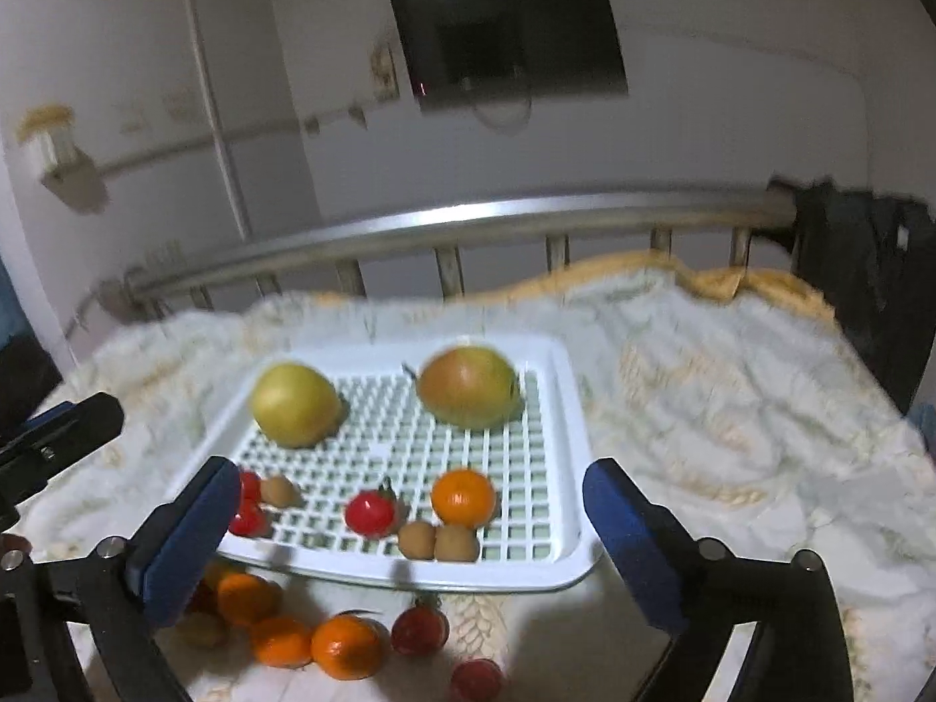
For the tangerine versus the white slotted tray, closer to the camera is the tangerine.
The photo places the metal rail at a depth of 47.9cm.
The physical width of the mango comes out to 8.1cm.
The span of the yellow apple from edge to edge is 7.8cm.
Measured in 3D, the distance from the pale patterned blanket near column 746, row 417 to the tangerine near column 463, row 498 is 25.1cm.
